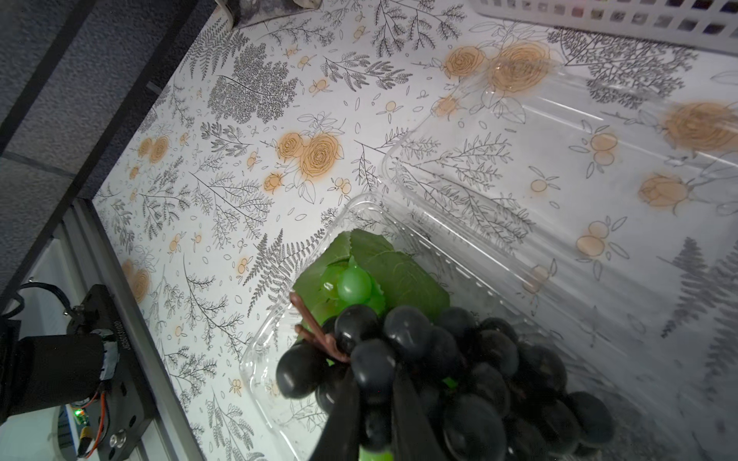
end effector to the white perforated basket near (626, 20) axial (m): 0.143
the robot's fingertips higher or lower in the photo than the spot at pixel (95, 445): higher
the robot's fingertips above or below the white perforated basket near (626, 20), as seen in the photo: below
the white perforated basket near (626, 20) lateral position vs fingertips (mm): right: 161
